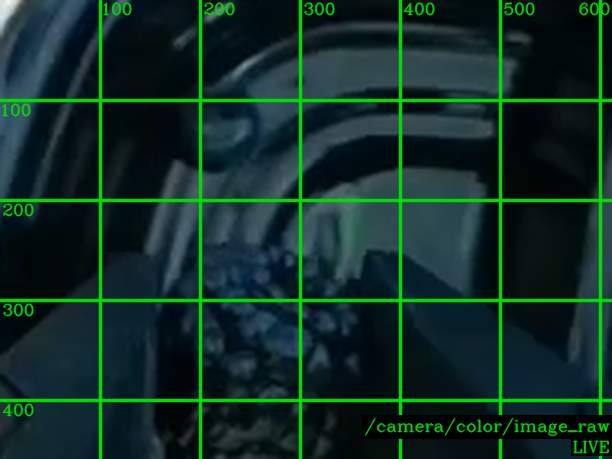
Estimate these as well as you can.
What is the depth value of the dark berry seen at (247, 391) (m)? 0.101
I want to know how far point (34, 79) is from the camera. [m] 0.132
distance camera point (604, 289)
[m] 0.144
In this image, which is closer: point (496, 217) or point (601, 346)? point (601, 346)
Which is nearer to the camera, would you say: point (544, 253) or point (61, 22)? point (61, 22)
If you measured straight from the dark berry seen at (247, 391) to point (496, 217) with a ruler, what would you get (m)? 0.085
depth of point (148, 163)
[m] 0.162
